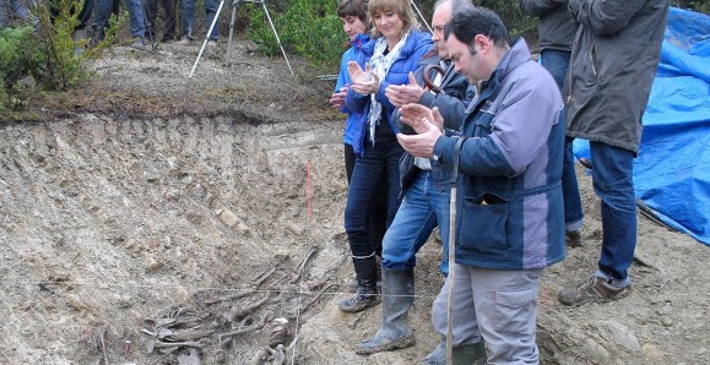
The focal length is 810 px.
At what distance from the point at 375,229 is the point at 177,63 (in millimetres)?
4144

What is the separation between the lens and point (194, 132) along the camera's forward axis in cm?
689

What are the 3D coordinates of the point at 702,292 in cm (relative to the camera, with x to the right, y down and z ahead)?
(195, 62, 449)

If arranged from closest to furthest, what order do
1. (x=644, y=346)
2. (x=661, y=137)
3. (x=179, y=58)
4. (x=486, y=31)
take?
(x=486, y=31), (x=644, y=346), (x=661, y=137), (x=179, y=58)

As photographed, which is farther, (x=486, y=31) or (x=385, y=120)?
(x=385, y=120)

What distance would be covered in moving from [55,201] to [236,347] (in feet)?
5.91

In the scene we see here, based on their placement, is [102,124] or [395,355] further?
[102,124]

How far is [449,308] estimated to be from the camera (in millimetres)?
3480

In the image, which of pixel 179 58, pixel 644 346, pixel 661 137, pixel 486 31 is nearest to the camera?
pixel 486 31

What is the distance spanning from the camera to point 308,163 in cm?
703

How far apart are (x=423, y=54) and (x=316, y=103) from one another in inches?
140

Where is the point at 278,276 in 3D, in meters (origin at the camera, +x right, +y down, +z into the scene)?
(-0.56, 0.69, 5.95)

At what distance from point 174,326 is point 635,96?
3.22m

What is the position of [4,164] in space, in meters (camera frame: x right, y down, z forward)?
(-2.51, -0.13, 5.84)

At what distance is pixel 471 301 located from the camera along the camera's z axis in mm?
3595

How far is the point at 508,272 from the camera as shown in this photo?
3313 mm

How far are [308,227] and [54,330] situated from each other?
86.1 inches

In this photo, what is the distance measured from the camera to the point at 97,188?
6.13 m

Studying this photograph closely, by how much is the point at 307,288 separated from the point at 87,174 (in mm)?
1934

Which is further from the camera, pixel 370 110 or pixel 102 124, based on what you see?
pixel 102 124

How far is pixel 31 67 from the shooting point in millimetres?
6643

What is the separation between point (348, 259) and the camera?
5.91m

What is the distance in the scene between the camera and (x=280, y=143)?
715cm
